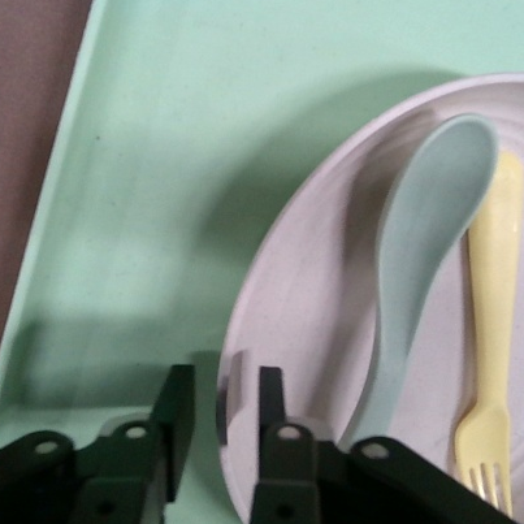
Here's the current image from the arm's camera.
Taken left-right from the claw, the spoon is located 3 inches right.
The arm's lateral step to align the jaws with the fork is 4 inches right.
